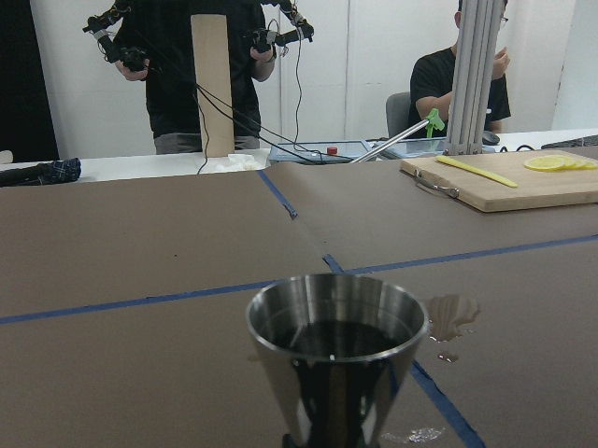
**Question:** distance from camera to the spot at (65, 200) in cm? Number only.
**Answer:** 60.6

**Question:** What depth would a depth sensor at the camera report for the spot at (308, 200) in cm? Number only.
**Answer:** 59.9

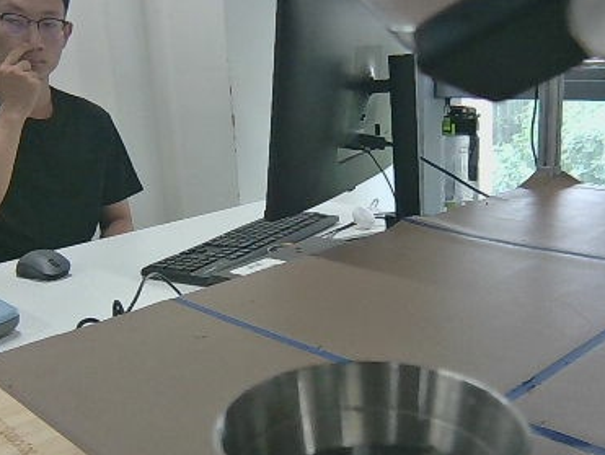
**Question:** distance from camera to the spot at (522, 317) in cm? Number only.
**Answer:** 72.0

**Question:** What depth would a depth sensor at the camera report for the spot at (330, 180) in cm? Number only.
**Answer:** 112.9

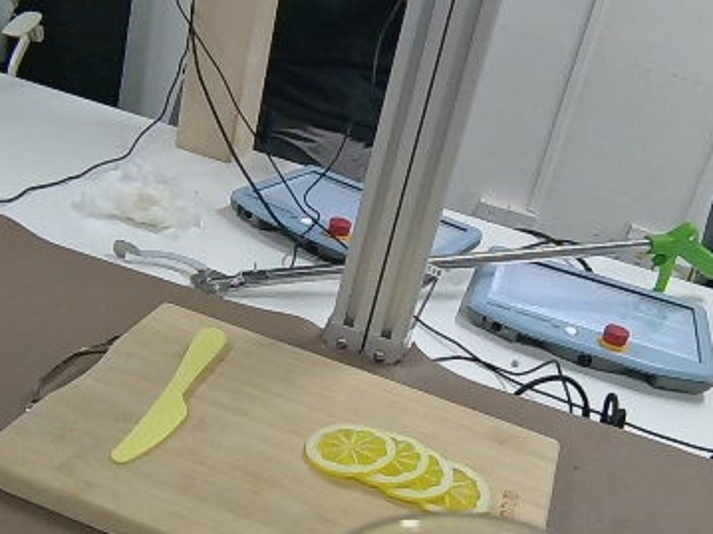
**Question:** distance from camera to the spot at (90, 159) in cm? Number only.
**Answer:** 129.9

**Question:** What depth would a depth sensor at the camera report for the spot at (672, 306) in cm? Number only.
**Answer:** 120.2

